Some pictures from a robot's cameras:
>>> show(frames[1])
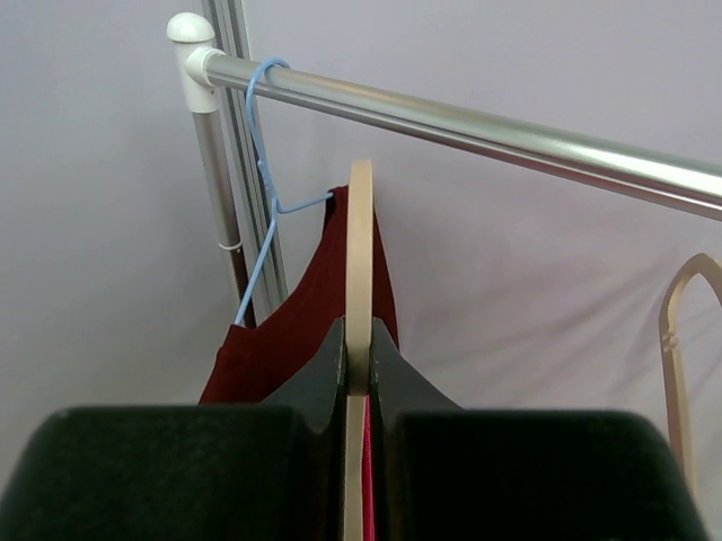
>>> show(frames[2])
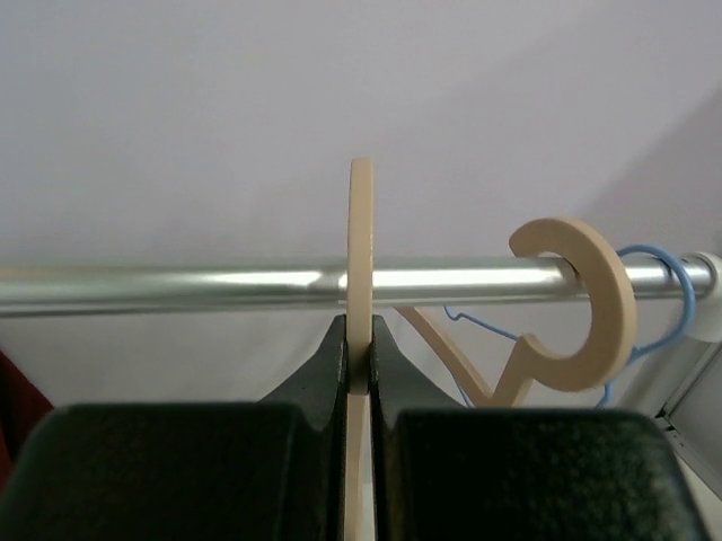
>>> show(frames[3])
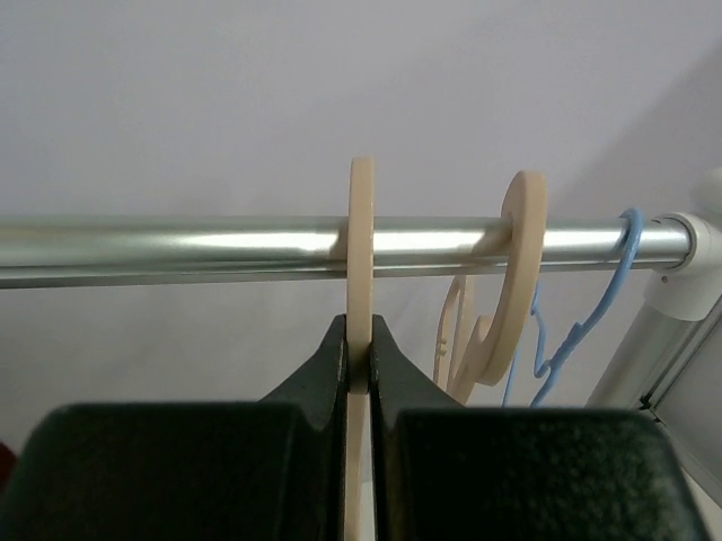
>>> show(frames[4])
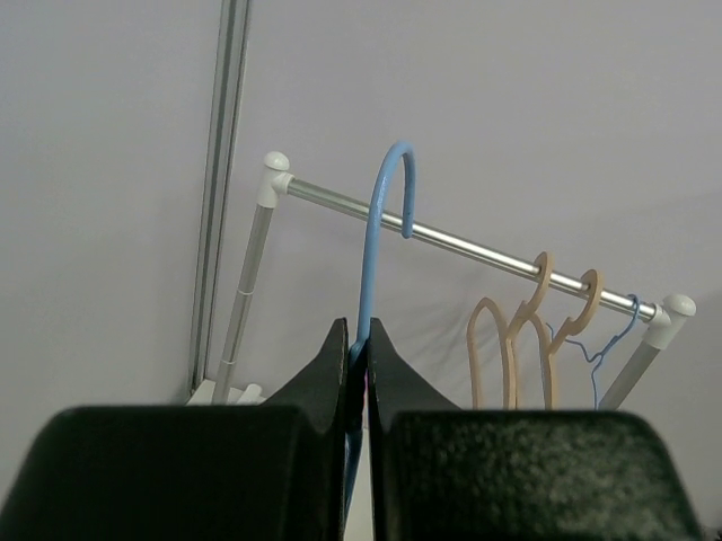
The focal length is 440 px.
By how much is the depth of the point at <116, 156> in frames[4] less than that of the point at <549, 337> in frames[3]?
15.2 cm.
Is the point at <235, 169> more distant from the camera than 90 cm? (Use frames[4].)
No.
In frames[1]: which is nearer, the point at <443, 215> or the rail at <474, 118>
The rail at <474, 118>.
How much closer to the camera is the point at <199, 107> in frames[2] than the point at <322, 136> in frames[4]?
36.1 cm.
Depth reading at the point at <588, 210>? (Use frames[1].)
About 42.6 cm.
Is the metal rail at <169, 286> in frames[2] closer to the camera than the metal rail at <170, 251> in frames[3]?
No.
